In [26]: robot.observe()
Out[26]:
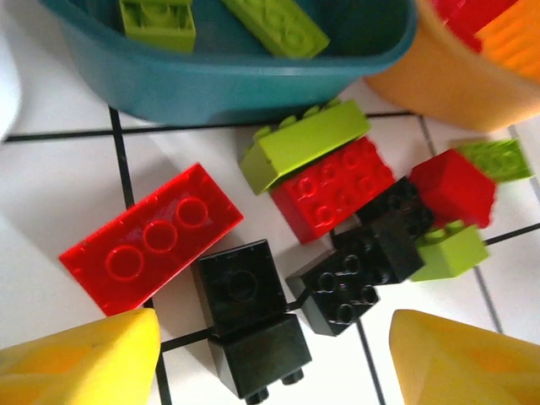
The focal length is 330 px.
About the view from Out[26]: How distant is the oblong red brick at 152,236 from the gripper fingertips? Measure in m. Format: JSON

{"result_m": 0.063}

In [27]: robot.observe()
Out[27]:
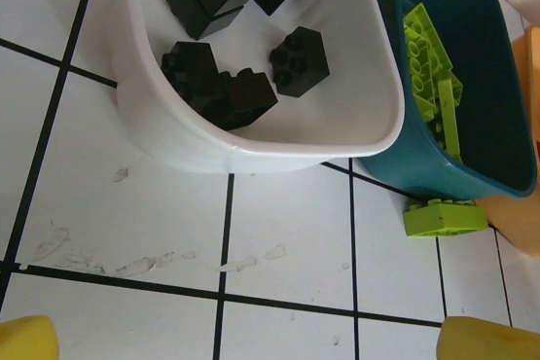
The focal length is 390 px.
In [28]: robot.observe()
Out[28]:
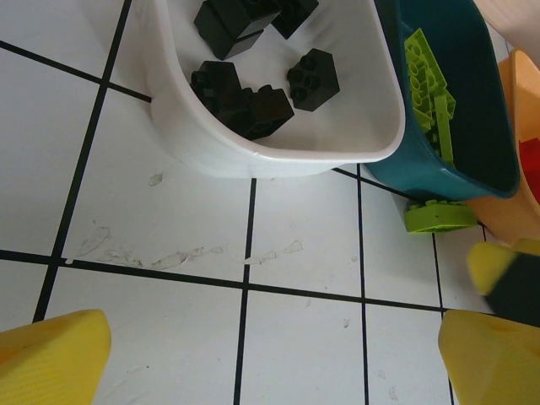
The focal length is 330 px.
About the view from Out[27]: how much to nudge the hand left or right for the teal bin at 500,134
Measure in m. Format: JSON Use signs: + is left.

{"left_m": -0.222}

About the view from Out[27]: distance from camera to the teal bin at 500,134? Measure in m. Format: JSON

{"result_m": 0.329}

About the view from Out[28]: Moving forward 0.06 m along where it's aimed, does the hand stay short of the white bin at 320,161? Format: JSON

{"result": true}

